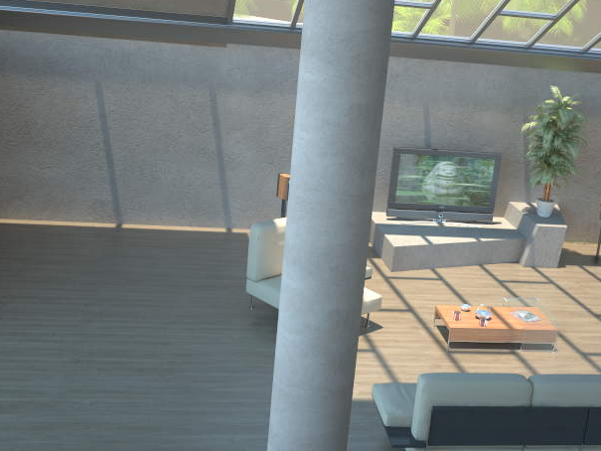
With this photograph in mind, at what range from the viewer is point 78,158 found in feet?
39.8

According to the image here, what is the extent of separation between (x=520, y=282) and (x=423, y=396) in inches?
208

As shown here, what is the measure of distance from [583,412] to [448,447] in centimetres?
107

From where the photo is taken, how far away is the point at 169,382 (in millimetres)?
8176

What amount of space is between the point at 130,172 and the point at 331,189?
8.89m

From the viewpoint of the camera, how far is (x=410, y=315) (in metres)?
10.1

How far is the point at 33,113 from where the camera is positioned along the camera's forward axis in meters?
11.9

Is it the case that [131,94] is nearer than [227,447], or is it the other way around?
[227,447]

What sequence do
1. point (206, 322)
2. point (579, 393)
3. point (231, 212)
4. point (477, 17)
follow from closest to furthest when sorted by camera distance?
1. point (579, 393)
2. point (206, 322)
3. point (477, 17)
4. point (231, 212)

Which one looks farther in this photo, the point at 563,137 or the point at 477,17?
the point at 563,137

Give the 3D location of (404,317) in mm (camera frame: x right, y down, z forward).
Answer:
(1190, 1044, 10048)

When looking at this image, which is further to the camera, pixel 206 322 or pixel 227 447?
pixel 206 322

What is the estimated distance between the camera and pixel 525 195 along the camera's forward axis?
13.0 m

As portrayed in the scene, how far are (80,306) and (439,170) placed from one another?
533 centimetres

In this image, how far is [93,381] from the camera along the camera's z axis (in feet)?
26.5

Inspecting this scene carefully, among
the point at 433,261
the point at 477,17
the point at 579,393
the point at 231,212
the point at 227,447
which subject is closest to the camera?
the point at 579,393

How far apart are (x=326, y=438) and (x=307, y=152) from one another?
1.34 meters

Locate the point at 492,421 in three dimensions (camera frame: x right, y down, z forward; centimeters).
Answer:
(144, 147, 663)

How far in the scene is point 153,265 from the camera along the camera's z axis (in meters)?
11.0

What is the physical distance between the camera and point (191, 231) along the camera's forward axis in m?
12.4

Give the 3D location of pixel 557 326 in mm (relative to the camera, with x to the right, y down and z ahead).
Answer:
(2746, 1077, 9334)

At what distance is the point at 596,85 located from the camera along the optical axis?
1263 cm

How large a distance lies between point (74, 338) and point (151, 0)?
156 inches
